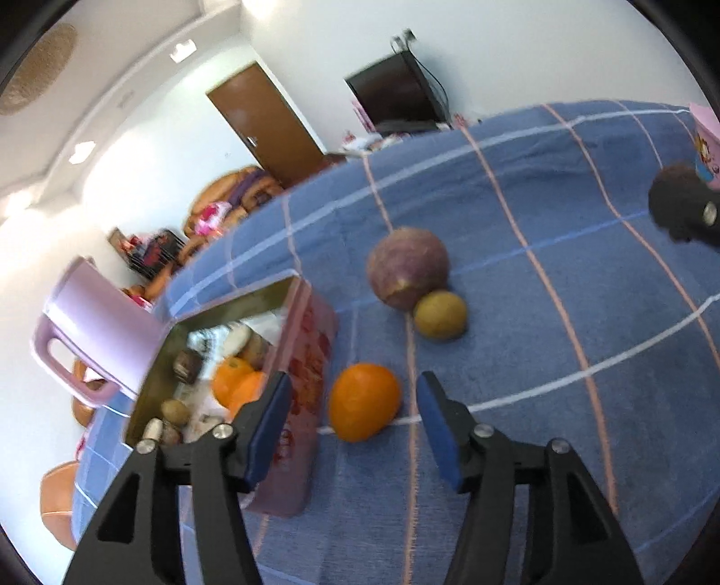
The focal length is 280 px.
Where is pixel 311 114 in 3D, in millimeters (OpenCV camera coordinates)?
(-554, -2610, 3010)

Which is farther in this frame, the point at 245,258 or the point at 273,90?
the point at 273,90

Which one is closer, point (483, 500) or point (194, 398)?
point (483, 500)

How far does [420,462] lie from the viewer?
0.110m

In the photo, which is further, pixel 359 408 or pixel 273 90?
pixel 273 90

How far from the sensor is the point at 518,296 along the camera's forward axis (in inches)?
5.37

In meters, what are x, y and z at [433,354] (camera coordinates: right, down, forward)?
(0.044, 0.025, 0.145)

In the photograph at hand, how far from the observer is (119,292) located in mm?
306

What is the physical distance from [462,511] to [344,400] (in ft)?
0.248

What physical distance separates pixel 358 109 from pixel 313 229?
6.944ft

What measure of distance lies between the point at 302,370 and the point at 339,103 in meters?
2.882

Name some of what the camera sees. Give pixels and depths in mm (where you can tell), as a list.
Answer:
- small greenish-brown fruit (440, 321): 135 mm
- open pink tin (311, 360): 163 mm
- round purple fruit (407, 268): 140 mm
- pink jug (99, 329)
- orange (365, 401): 119 mm

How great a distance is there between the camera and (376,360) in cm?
16.2

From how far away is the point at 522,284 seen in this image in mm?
139

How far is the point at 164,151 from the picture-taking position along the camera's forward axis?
281.7 cm

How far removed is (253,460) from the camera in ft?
0.219

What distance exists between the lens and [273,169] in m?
3.632

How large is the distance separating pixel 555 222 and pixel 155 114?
4671 millimetres
